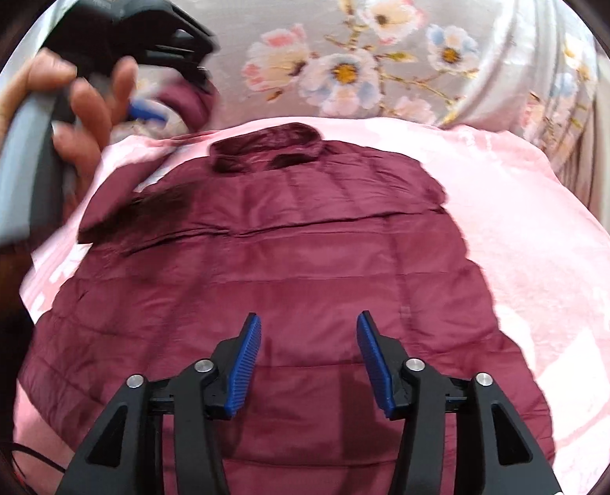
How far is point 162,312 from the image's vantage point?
0.157 meters

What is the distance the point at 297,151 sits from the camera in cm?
39.7

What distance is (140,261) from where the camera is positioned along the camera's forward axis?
0.226 meters

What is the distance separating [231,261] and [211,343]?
87 mm

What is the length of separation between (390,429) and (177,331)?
0.468 ft

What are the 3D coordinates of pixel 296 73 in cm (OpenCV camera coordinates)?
(-2.4, -45.4, 51.4)

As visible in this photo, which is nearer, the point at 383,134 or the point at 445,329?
the point at 445,329

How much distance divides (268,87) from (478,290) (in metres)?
0.648

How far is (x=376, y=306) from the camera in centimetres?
15.7

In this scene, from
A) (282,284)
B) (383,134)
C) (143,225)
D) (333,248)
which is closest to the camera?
(282,284)

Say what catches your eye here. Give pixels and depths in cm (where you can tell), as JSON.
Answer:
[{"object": "grey floral bed cover", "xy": [347, 74], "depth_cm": 51.2}, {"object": "pink blanket", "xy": [523, 231]}, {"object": "maroon quilted jacket", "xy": [268, 250], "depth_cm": 21.8}, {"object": "red cable", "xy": [19, 476]}]

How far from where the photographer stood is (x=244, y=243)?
0.229m

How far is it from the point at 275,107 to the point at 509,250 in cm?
63.9

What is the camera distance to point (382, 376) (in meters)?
0.070

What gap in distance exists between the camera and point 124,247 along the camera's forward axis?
252 millimetres

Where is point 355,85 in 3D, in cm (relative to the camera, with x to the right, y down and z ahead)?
(13.3, -43.7, 53.9)

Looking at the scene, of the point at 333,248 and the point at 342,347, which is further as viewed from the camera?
the point at 333,248

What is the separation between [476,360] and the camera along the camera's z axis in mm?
115
